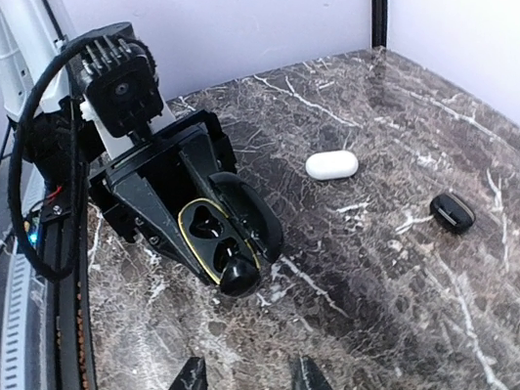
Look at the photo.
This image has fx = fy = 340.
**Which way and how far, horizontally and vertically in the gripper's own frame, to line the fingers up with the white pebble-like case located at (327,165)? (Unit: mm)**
Right by 97mm / down by 47mm

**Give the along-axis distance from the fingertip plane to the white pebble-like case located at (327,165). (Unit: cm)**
32.1cm

